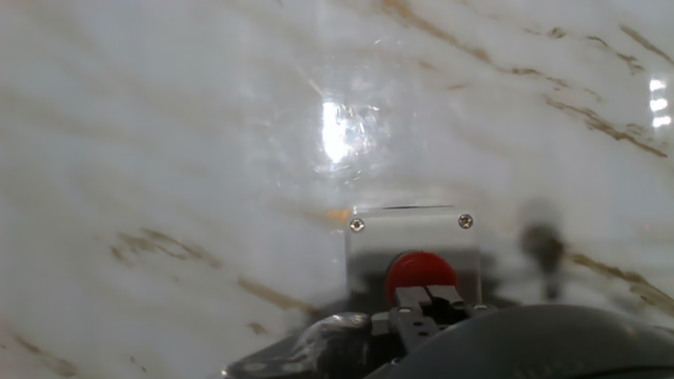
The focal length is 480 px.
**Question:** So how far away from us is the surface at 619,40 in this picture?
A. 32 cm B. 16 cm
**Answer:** A

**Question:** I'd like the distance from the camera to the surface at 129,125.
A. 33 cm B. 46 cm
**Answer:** A

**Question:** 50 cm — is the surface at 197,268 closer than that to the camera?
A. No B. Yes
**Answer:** B

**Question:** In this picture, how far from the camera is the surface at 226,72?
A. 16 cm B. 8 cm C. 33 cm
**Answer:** C

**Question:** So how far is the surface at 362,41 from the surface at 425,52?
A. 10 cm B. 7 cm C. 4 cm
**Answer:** C

